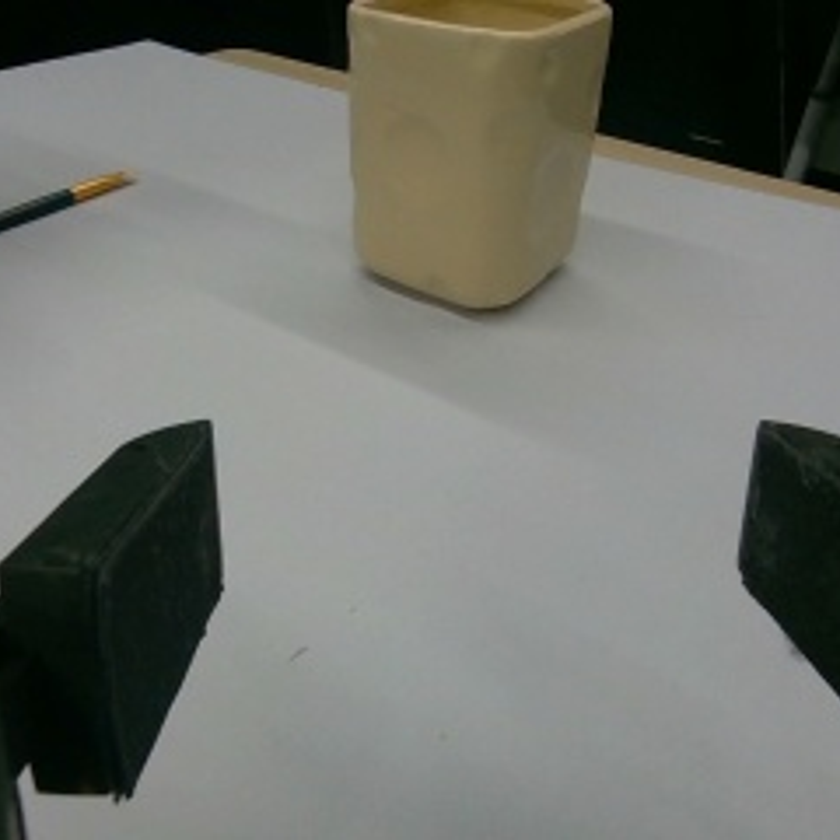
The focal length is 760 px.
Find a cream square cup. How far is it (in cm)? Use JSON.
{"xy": [474, 75], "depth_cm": 25.6}
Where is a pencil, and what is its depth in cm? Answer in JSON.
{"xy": [99, 183], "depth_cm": 41.0}
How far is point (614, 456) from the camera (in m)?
0.25
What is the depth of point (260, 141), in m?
0.48
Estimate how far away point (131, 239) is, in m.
0.37
